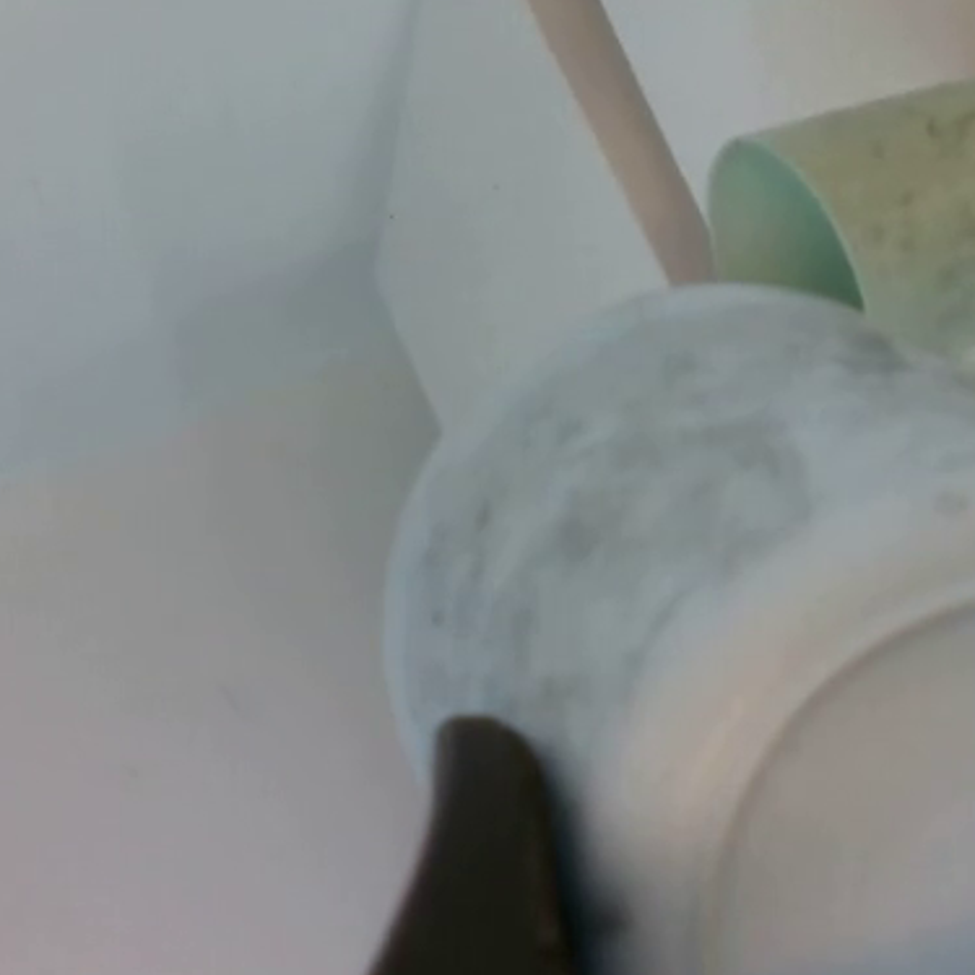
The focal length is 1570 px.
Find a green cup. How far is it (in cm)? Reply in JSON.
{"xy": [947, 209], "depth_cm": 33.1}
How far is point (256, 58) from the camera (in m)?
0.721
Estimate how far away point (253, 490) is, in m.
1.057
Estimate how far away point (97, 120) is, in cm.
71.1
